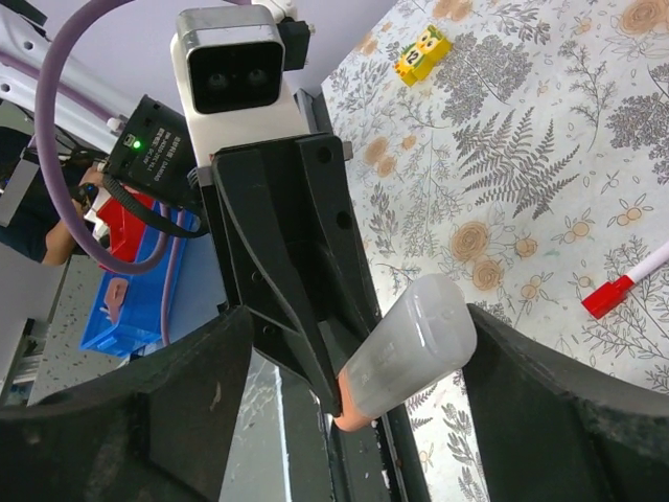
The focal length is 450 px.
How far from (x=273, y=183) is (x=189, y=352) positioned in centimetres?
13.3

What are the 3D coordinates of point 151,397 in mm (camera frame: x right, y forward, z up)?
(-30, 76, -24)

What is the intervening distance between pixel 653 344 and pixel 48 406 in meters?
0.317

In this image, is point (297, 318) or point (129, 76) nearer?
point (297, 318)

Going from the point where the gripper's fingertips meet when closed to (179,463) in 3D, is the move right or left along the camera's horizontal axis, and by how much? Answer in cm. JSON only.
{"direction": "left", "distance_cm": 3.6}

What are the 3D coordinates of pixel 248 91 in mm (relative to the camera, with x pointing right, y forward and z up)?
(-40, 213, 74)

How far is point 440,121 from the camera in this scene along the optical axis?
0.504 metres

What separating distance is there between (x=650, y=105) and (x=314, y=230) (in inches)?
11.50

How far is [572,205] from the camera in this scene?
34.7cm

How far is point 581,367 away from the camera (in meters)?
0.087

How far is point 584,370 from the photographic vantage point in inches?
3.33

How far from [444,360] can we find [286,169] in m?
0.141

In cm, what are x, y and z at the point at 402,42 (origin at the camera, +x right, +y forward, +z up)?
(9.7, 63.4, 29.4)

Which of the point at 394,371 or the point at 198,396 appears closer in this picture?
the point at 198,396

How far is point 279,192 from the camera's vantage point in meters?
0.221

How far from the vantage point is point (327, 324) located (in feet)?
0.718

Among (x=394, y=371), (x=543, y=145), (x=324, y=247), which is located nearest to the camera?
(x=394, y=371)

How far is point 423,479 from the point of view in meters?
0.351

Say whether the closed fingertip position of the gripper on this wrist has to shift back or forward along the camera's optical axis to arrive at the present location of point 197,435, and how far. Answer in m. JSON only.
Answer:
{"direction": "back", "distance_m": 0.053}

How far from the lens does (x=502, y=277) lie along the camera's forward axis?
0.368 m

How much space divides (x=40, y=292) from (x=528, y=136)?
249.7 centimetres

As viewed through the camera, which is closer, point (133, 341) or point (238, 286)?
point (238, 286)

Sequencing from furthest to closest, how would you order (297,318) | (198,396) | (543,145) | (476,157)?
(476,157), (543,145), (297,318), (198,396)

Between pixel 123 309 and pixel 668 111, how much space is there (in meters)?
0.795

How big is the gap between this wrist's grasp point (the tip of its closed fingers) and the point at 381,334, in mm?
21

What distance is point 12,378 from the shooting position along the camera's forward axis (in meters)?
2.010

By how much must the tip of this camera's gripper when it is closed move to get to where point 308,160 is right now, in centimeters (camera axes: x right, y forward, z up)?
(-1.8, 6.4, 6.2)
